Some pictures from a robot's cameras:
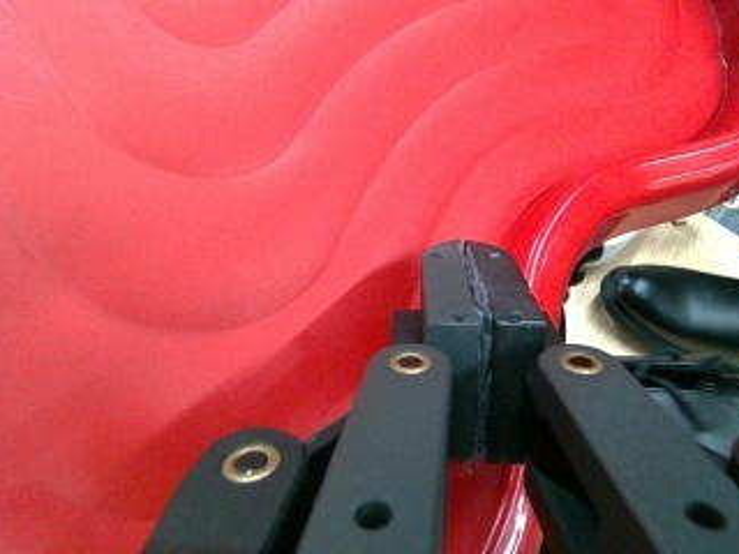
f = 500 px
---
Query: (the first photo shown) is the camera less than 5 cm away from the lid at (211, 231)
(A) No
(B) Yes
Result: A
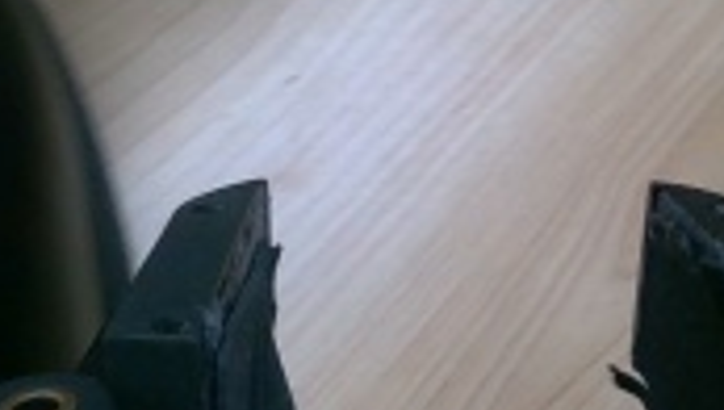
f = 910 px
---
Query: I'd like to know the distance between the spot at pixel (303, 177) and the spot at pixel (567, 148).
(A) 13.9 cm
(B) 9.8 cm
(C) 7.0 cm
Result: C
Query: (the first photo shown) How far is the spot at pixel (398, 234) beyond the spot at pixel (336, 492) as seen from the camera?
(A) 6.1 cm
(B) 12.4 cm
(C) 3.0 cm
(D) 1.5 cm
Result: A
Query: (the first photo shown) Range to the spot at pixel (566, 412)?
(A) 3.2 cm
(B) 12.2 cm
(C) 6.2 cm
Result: C
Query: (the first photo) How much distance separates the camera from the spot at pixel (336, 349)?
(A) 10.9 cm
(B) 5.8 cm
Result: A
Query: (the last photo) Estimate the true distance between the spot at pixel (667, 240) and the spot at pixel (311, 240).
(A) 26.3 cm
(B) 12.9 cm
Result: B
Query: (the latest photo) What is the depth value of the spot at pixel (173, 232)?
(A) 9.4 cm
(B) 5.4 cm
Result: A
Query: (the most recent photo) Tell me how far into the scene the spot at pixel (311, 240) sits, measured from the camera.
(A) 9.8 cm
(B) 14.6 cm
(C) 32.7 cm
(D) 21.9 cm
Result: D
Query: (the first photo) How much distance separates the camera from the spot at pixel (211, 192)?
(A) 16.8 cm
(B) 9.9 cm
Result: B
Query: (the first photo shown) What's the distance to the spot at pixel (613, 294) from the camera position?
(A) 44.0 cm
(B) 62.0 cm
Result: A
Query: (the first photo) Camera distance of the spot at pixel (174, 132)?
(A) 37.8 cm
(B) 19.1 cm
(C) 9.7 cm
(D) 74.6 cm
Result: C
